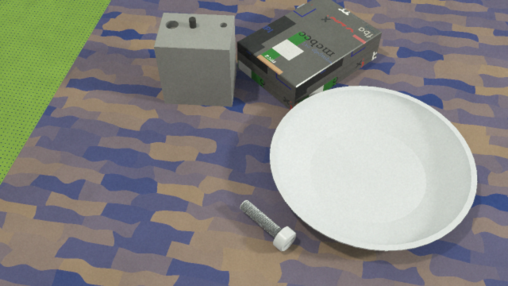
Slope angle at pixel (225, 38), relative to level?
0°

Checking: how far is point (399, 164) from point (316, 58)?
5 in

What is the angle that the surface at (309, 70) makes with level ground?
0°

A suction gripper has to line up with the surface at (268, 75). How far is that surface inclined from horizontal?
90°

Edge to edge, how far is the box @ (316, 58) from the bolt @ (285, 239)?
5 in

